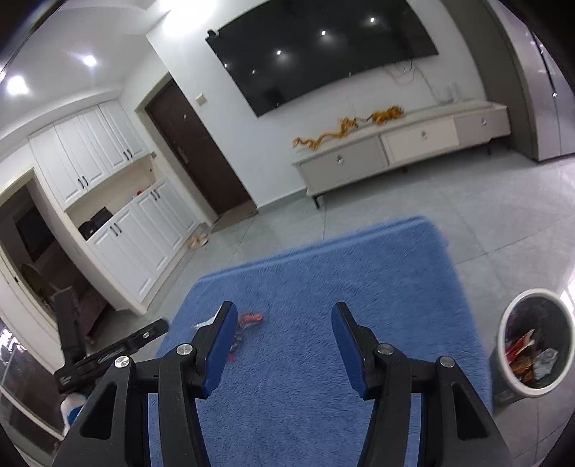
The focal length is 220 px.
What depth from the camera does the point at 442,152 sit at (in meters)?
1.138

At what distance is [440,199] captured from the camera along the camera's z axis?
1.032 metres

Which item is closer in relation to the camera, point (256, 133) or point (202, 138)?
point (256, 133)

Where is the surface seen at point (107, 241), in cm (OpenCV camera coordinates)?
(-170.9, -8.4, 163.3)

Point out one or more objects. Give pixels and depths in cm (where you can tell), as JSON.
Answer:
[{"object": "wrapper", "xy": [248, 321], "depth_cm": 37.1}, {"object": "white trash bin", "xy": [535, 341]}]

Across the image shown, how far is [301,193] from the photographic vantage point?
6.255ft

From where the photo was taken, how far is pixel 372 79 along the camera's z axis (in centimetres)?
114.6

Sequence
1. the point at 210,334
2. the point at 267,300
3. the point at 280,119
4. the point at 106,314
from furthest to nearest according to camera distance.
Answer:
1. the point at 106,314
2. the point at 280,119
3. the point at 267,300
4. the point at 210,334

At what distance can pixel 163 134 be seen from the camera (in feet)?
7.540

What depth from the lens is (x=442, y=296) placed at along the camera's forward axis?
22.7 centimetres

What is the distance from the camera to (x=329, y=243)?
433mm

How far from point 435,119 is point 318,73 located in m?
0.865

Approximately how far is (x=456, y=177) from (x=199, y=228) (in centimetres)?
286.6

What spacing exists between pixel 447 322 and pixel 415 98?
1744mm

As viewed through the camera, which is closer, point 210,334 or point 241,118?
point 210,334

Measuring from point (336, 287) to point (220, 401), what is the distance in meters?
0.256

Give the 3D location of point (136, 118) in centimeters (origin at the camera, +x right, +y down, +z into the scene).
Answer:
(-188.4, -168.2, 195.3)

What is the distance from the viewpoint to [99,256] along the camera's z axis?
152.4cm
